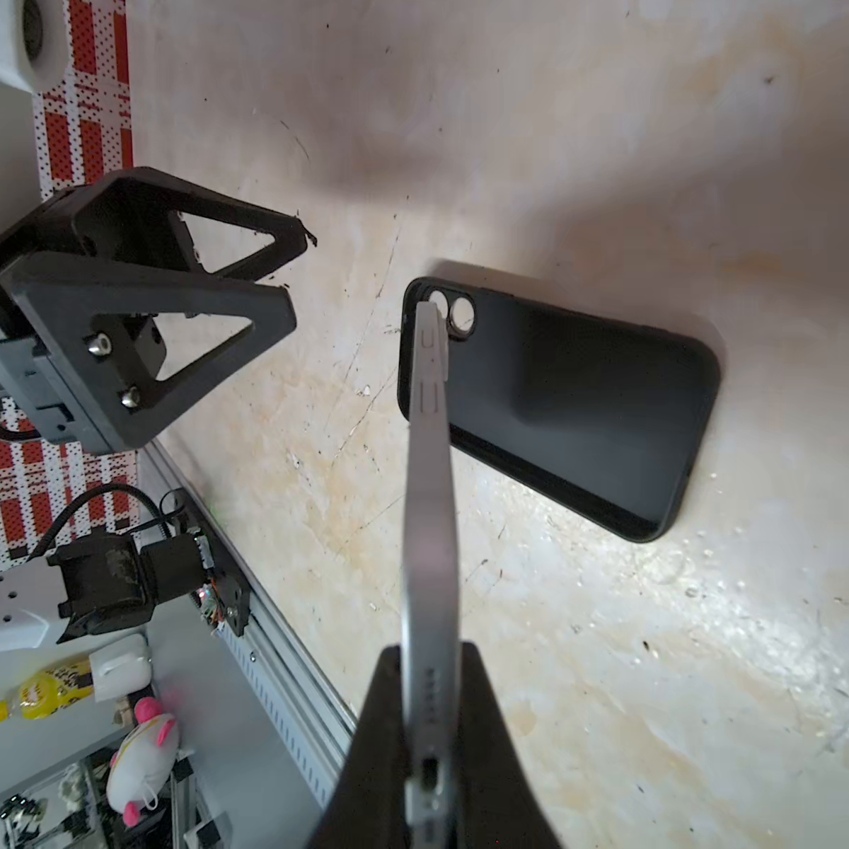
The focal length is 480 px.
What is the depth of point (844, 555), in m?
0.142
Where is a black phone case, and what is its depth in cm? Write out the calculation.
Pixel: (582, 399)
Edges: (523, 483), (569, 311)
Size in pixels = sqrt((569 - 523)**2 + (483 - 311)**2) = 178 px
Actual size ~ 7.4 cm
Depth = focal length * actual size / size in pixels = 480 * 7.4 / 178 = 20.0 cm
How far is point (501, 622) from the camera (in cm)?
24.6
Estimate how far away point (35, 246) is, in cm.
17.6
